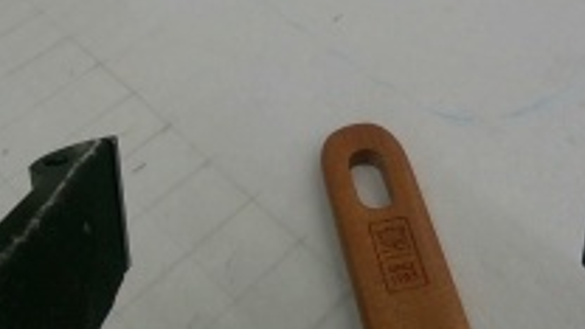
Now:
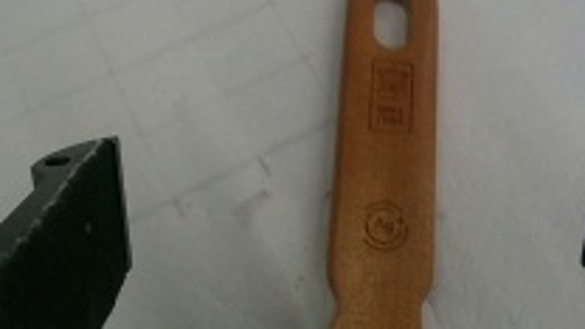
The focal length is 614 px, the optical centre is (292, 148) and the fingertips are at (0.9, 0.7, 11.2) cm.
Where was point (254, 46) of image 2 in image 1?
[249, 244]
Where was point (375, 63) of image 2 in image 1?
[370, 226]
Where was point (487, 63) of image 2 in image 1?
[470, 194]
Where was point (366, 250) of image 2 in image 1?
out of view
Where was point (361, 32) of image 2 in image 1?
[347, 201]
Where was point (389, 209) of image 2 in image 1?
out of view
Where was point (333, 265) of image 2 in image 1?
out of view
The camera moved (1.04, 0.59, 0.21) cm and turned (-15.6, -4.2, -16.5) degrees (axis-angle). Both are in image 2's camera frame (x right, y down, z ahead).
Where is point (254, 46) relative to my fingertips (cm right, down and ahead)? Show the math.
Match in image 1: (249, 244)
Lens distortion: small
Corrected for the turn = (249, 244) rotated by (15.6, 4.2, 16.5) degrees = (292, 68)
Shift in x = 292 − 254 = 38 px
Pixels from centre = 292 − 292 = 0 px
Depth = (focal length × move right − pixels from centre × move ahead) ÷ shift = (614 × 1.04 − 0 × 0.21) ÷ 38 = (638.56 − 0) ÷ 38 = 638.56 ÷ 38 = 16.8 cm
Right of the camera = (x − centre x) × depth ÷ focal length = (254 − 292) × 16.8 ÷ 614 = -1.0 cm
Down from the camera = (y − centre y) × depth ÷ focal length = (46 − 148) × 16.8 ÷ 614 = -2.8 cm
From the fingertips = (right, down, depth) − fingertips = (-1.0, -2.8, 16.8) − (0.9, 0.7, 11.2) = (-1.9, -3.5, 5.6) cm
Is that point where the fingertips would close? no
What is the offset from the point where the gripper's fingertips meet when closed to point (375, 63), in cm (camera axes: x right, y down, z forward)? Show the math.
Match in image 1: (370, 226)
Lens distortion: small
Corrected for the turn = (370, 226) rotated by (15.6, 4.2, 16.5) degrees = (414, 86)
Shift in x = 414 − 375 = 39 px
Pixels from centre = 414 − 292 = 122 px
Depth = (focal length × move right − pixels from centre × move ahead) ÷ shift = (614 × 1.04 − 122 × 0.21) ÷ 39 = (638.56 − 25.62) ÷ 39 = 612.94 ÷ 39 = 15.7 cm
Right of the camera = (x − centre x) × depth ÷ focal length = (375 − 292) × 15.7 ÷ 614 = 2.1 cm
Down from the camera = (y − centre y) × depth ÷ focal length = (63 − 148) × 15.7 ÷ 614 = -2.2 cm
From the fingertips = (right, down, depth) − fingertips = (2.1, -2.2, 15.7) − (0.9, 0.7, 11.2) = (1.2, -2.9, 4.5) cm
Is that point where the fingertips would close? no
